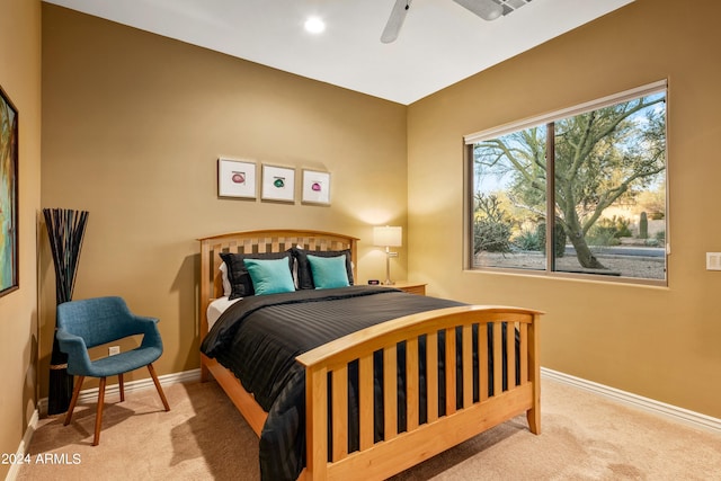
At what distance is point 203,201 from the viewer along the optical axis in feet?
10.6

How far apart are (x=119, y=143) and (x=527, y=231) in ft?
11.9

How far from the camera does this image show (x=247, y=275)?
2.99 metres

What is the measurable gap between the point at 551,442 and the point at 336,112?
3.49 metres

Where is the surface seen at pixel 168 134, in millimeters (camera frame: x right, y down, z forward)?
(-1605, -885, 3068)

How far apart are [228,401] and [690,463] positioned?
281 cm

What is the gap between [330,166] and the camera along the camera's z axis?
397 cm

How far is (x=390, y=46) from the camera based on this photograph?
3195 millimetres

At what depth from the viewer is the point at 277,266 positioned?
3047 mm

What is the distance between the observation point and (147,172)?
117 inches

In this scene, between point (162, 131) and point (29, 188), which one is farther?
point (162, 131)

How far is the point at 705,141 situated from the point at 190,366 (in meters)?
4.11

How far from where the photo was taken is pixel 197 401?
2.69m

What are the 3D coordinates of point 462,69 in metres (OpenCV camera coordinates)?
(1.01, -1.69, 3.63)

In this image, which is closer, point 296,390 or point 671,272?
point 296,390

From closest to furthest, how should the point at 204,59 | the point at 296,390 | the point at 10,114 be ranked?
1. the point at 296,390
2. the point at 10,114
3. the point at 204,59

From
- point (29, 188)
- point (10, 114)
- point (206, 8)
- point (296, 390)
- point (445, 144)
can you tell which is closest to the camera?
point (296, 390)

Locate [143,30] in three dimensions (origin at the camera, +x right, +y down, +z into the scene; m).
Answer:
(-1.76, -1.70, 2.98)

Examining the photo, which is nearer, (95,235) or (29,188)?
(29,188)

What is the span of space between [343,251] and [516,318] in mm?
1896

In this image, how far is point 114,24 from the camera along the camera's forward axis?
2.87 m

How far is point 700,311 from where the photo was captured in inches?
93.0

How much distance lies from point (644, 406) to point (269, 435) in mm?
2643
